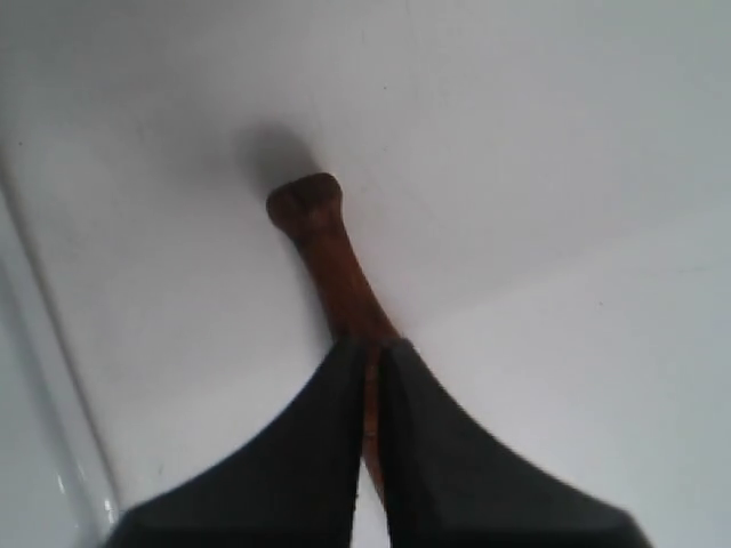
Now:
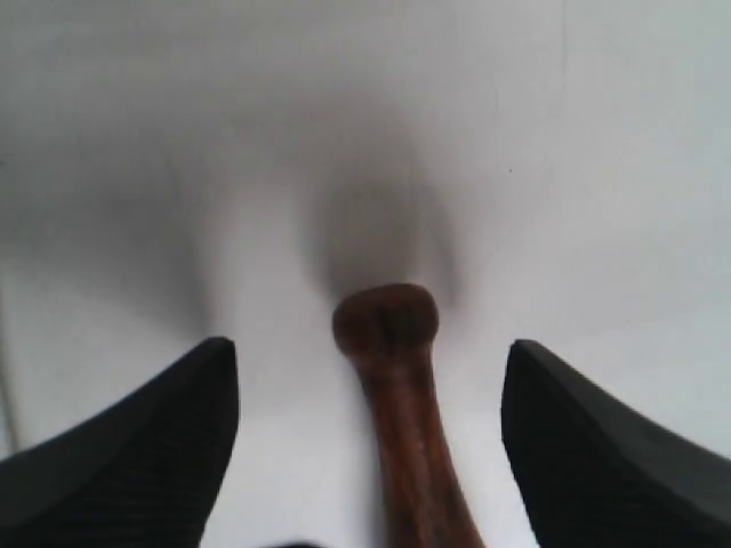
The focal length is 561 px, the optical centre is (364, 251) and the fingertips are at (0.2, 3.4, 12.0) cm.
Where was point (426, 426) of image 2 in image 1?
[344, 259]
